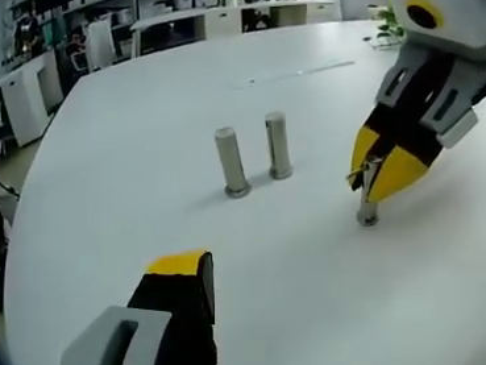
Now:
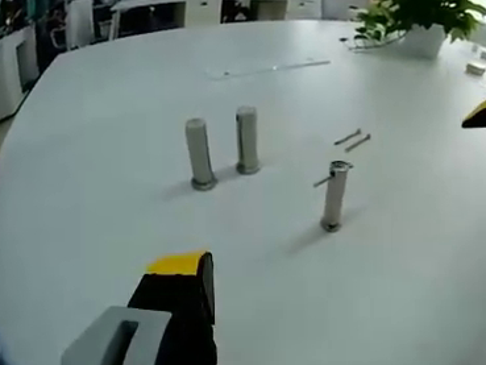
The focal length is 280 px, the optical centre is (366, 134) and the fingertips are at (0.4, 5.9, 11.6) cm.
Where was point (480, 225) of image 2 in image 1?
out of view
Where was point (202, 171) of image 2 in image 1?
[235, 179]
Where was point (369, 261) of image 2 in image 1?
[407, 254]
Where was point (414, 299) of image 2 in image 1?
[452, 291]
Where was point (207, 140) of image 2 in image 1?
[238, 149]
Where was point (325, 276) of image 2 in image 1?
[363, 271]
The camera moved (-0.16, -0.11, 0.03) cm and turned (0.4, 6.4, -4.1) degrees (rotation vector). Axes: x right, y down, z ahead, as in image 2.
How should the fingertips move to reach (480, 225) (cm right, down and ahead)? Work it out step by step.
Match in image 1: out of view, so can't triangulate
Estimated depth ≈ 25.8 cm
Right of the camera ≈ 11.6 cm
Down from the camera ≈ 9.4 cm
From the fingertips = (right, down, depth) - fingertips = (11.6, 9.4, 25.8) - (0.4, 5.9, 11.6) = (11.2, 3.5, 14.2) cm
Between the fingers? no
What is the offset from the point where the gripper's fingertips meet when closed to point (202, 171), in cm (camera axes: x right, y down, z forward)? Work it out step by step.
Match in image 1: (235, 179)
Lens distortion: too large to triangulate
Estimated depth ≈ 22.1 cm
Right of the camera ≈ -14.9 cm
Down from the camera ≈ 3.4 cm
From the fingertips = (right, down, depth) - fingertips = (-14.9, 3.4, 22.1) - (0.4, 5.9, 11.6) = (-15.3, -2.5, 10.5) cm
Between the fingers? no
